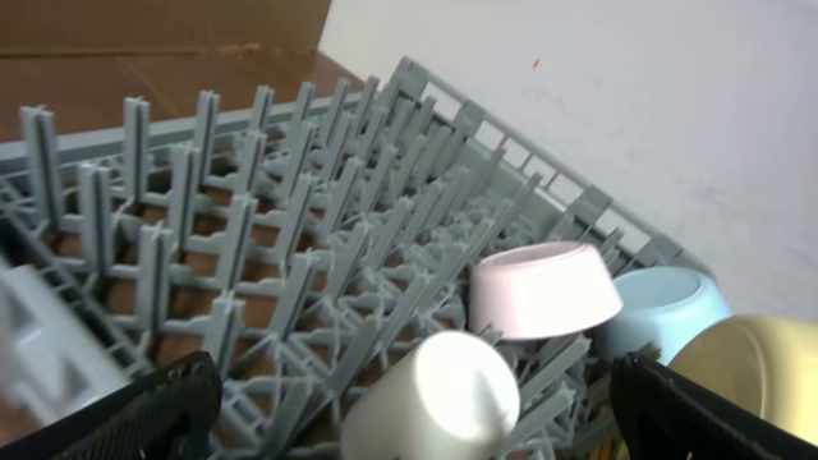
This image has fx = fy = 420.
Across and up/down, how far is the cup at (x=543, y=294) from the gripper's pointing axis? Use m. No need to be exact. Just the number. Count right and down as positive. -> +0.09, +0.09
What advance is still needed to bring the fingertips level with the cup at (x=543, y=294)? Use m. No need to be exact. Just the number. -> 0.16
